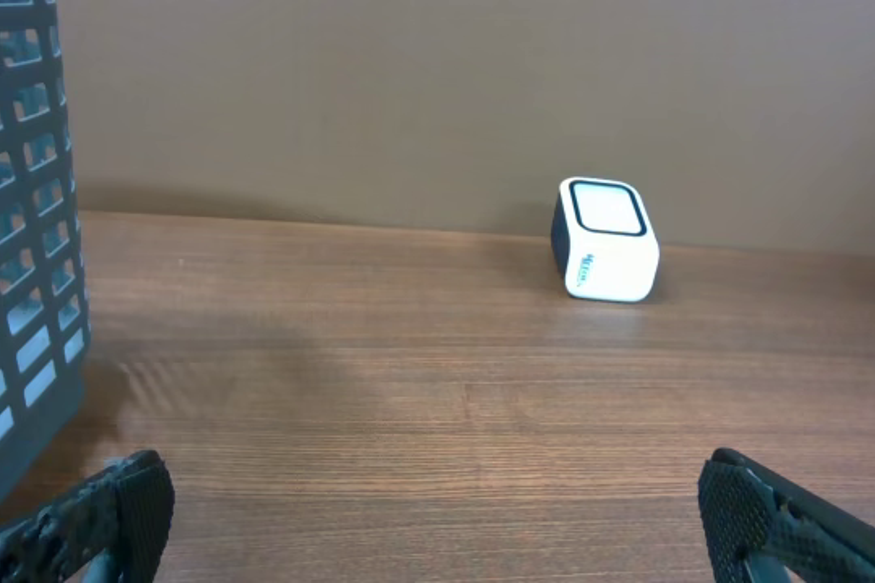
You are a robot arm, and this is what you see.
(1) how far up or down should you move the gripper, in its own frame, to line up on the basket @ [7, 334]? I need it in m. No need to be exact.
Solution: Down 0.05 m
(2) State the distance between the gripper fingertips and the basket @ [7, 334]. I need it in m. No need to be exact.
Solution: Roughly 0.25 m
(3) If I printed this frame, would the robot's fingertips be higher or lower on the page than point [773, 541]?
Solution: Higher
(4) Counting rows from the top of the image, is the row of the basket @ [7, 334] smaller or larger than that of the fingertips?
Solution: Smaller
